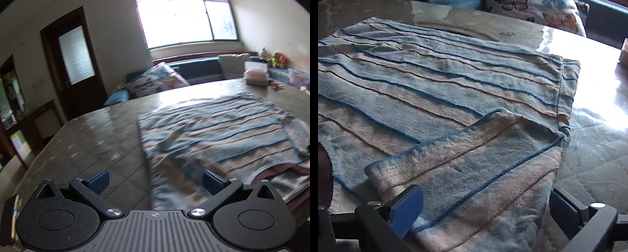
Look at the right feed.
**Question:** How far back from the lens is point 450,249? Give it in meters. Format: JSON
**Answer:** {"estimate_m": 0.131}

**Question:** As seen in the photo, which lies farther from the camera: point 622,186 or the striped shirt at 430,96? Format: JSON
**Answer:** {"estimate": "striped shirt at 430,96"}

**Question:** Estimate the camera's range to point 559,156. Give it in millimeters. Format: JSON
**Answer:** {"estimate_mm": 200}

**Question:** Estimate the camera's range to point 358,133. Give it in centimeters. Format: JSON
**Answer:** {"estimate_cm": 20.4}

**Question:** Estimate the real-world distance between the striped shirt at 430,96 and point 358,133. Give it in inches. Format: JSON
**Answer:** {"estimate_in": 3.4}

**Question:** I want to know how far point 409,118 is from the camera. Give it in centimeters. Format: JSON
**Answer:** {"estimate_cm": 23.0}

